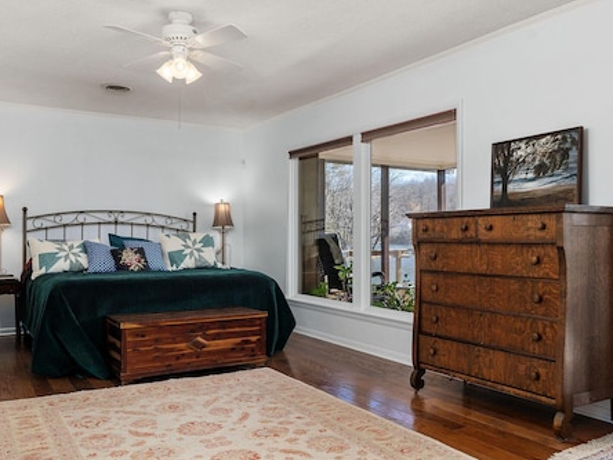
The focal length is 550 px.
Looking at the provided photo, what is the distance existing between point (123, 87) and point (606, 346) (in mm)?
4393

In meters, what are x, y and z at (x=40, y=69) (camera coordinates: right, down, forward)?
(-2.24, -1.35, 4.51)

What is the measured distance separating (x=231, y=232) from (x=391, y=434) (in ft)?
15.0

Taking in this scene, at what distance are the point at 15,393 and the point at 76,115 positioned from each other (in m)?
3.55

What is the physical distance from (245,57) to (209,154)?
2.76 m

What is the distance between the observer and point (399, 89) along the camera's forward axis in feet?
15.6

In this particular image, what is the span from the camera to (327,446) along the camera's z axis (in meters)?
2.67

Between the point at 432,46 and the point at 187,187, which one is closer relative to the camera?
the point at 432,46

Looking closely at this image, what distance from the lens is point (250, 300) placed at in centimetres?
479

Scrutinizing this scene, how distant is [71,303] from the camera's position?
3.98 meters

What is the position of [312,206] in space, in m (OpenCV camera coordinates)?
(0.06, -0.26, 6.07)

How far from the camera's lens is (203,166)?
687 centimetres

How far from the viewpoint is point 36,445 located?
2.58 m

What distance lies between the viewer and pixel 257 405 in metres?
3.31

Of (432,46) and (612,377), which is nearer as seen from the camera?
(612,377)

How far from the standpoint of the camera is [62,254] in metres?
4.99

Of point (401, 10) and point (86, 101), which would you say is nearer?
point (401, 10)

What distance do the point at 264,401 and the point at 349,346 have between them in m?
1.93

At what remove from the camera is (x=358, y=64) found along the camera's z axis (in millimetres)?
4540

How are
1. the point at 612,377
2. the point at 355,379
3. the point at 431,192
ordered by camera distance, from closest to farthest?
the point at 612,377 → the point at 355,379 → the point at 431,192

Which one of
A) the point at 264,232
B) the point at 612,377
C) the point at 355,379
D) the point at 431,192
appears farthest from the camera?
the point at 264,232

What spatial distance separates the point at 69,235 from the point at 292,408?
3.91m

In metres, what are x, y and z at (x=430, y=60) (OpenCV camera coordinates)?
(0.96, -1.33, 4.43)
